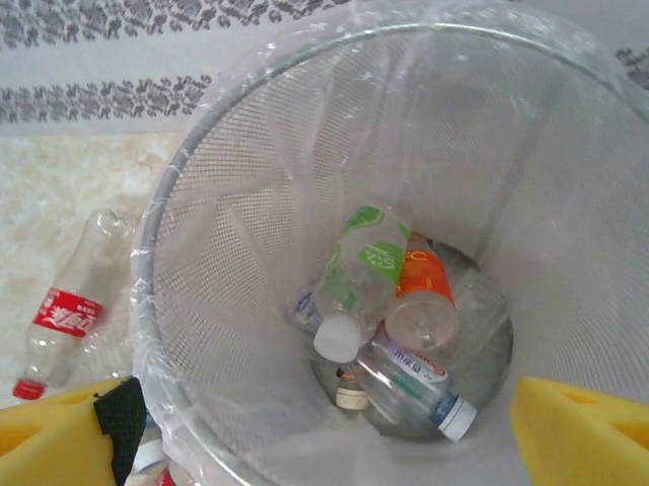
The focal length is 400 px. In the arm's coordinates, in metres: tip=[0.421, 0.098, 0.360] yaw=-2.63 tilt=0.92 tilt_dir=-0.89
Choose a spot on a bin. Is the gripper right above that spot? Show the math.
Bin: pixel (234, 203)
Where the gripper would land: (398, 429)
Offset right in the image ~ -0.087 m
Offset up in the image ~ 0.136 m
Image right, in the arm's axes = (cos(yaw), sin(yaw)) = (cos(-2.63), sin(-2.63)) = (-0.872, -0.490)
Image up, in the arm's axes = (-sin(yaw), cos(yaw)) = (0.490, -0.872)
Move = offset right * image right + offset up * image up = -0.087 * (-0.872, -0.490) + 0.136 * (0.490, -0.872) = (0.143, -0.076) m
Goal = tip + move = (0.421, 0.098) + (0.143, -0.076) = (0.564, 0.022) m
Distance to move = sqrt(0.143**2 + (-0.076)**2) = 0.162 m
Lined up (within 0.02 m)? 0.162 >= 0.02, so no
